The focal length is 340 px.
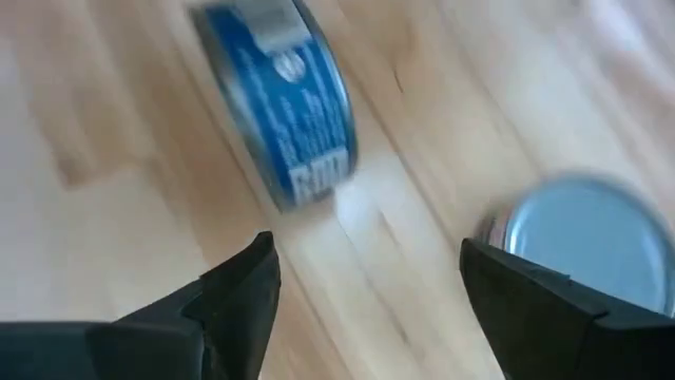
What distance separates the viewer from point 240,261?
0.284 feet

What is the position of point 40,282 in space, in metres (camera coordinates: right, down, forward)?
(-0.138, 0.042, 0.154)

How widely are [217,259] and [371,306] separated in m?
0.078

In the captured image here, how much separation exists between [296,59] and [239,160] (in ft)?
0.267

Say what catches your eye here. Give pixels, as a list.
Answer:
- blue-label tin [283, 100]
- flat light-blue-top tin [585, 238]

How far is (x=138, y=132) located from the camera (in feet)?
0.580

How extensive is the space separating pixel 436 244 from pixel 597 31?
184mm

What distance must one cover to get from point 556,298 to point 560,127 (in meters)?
0.173

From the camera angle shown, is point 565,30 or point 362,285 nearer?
point 362,285

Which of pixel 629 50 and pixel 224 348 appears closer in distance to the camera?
pixel 224 348

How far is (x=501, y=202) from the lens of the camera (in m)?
0.186

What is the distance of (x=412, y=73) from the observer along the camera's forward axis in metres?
0.201

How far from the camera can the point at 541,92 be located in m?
0.206

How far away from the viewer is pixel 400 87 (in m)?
0.198

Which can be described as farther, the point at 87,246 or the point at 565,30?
the point at 565,30

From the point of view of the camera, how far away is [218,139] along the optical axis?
0.180 m

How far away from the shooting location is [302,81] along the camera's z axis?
112 mm

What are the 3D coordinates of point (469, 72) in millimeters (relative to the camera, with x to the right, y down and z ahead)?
(77, -72, 204)
